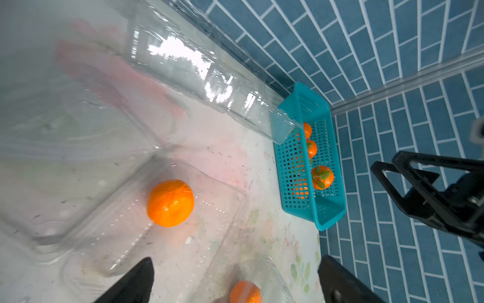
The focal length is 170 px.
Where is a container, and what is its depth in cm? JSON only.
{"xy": [298, 201], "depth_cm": 43.8}
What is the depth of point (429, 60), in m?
0.502
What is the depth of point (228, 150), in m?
0.372
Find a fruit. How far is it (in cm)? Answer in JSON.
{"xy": [170, 200], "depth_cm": 21.0}
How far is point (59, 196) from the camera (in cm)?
18.5
